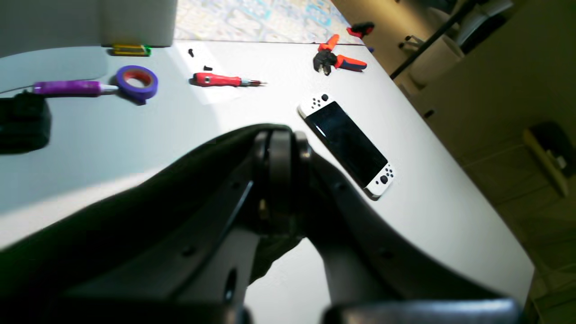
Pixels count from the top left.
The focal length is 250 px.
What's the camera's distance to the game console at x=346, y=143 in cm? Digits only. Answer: 49.3
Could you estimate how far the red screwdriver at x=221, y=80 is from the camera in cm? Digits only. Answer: 41.7
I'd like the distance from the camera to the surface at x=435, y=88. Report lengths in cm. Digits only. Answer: 184.0
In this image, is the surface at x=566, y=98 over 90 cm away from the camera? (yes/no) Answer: Yes.
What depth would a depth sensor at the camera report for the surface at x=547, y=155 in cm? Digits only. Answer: 136.5
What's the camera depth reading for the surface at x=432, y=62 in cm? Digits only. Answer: 230.1
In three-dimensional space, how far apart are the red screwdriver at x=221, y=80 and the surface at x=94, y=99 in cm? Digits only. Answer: 18.0
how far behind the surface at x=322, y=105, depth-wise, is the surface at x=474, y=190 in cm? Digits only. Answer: 19.3
